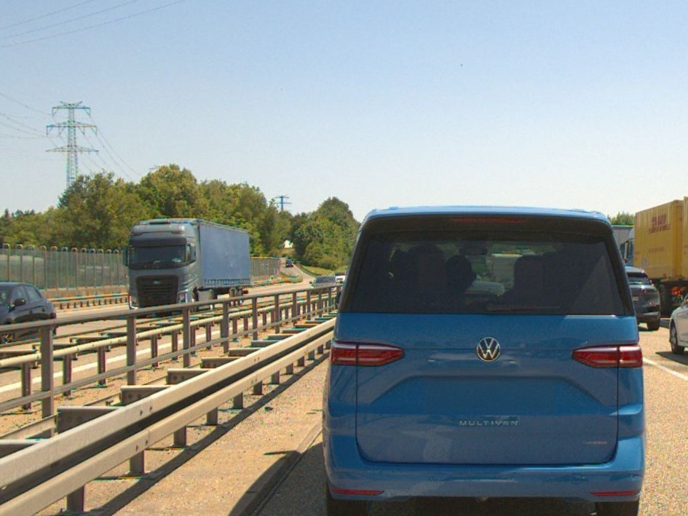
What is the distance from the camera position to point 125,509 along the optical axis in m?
7.24

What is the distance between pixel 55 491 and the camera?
18.0 feet

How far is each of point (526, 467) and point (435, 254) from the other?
121cm

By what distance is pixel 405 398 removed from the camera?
6.34 m

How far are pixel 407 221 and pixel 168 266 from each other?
1779 inches

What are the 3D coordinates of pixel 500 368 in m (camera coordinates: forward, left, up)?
(6.26, -0.84, -0.57)

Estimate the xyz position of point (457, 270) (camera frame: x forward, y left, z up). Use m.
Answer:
(6.51, -0.63, -0.06)

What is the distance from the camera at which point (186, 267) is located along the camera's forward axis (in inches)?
2000

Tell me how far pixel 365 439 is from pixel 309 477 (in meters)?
2.50

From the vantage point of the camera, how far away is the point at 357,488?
20.7 ft

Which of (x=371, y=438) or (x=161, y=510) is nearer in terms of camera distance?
(x=371, y=438)

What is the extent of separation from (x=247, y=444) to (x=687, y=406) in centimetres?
568

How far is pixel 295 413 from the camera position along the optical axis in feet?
39.8

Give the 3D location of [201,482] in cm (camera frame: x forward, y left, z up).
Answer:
(822, 97, -147)

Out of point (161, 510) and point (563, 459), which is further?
point (161, 510)

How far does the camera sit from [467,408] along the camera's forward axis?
20.6 ft

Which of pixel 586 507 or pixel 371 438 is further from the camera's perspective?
pixel 586 507

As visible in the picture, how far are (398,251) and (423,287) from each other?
26 centimetres

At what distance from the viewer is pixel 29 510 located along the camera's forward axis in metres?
5.21

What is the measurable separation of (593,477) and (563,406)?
0.40 metres

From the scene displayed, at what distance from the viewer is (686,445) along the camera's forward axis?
10.2 meters
